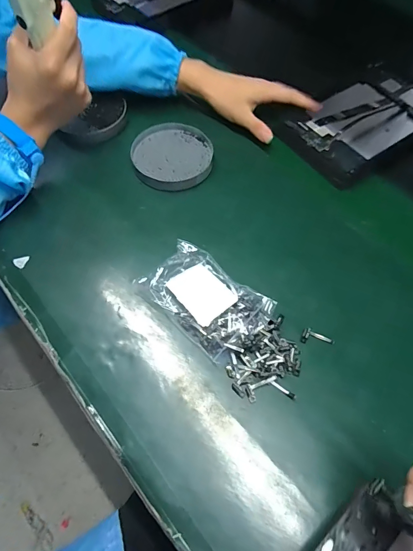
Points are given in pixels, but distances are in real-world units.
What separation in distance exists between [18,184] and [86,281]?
15.0 centimetres

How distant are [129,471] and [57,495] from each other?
0.821 metres

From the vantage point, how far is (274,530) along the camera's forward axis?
0.298 m

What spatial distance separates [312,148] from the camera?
0.531 meters

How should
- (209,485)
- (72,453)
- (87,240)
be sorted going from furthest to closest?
(72,453), (87,240), (209,485)

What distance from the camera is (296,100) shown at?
1.843 feet

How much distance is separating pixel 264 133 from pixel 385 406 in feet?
1.309

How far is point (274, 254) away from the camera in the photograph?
45.6 centimetres

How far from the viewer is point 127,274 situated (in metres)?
0.431

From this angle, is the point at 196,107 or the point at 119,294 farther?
the point at 196,107

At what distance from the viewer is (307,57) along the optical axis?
106.8 cm

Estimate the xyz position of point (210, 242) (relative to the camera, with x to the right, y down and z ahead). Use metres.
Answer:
(0.005, -0.040, 0.461)

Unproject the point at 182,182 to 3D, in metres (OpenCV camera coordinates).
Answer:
(-0.033, -0.126, 0.504)

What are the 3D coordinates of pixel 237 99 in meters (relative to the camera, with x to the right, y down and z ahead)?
(0.046, -0.262, 0.556)

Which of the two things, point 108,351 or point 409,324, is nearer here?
point 108,351

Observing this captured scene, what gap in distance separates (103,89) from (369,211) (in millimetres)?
425

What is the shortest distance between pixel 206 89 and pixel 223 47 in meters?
0.364

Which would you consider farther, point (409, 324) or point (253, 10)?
point (253, 10)

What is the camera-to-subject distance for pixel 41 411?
3.450 feet

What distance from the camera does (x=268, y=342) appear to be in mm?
386

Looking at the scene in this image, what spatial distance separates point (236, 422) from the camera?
13.76 inches

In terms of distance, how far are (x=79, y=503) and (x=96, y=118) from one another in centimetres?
94.1

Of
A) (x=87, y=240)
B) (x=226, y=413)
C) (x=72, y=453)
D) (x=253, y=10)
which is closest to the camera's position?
(x=226, y=413)
